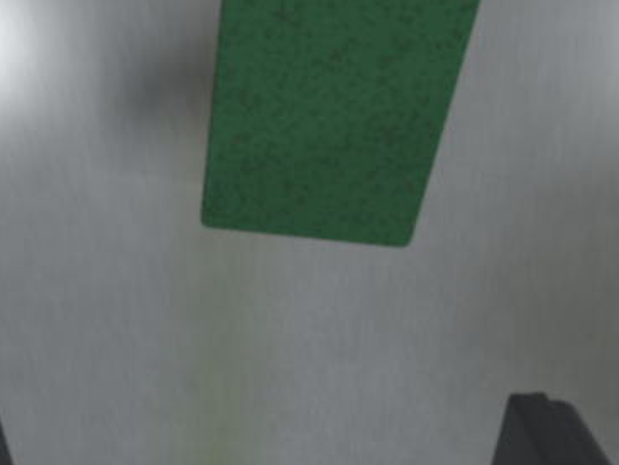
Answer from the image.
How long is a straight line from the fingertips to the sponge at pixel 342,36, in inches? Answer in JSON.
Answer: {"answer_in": 4.3}
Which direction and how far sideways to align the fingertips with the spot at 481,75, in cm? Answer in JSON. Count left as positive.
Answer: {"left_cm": -7.9}
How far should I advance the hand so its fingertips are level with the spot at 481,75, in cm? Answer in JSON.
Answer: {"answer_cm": 11.8}
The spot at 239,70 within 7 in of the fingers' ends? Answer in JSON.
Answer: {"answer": true}
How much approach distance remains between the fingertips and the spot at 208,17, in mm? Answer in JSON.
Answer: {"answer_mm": 118}
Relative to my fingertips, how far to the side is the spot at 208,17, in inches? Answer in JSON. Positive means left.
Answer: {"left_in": 0.5}
